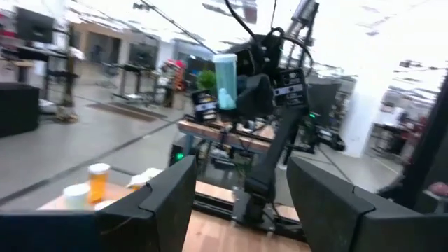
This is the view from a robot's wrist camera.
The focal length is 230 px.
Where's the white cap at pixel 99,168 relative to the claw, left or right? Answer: left
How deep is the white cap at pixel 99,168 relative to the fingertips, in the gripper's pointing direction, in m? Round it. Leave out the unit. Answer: 0.23
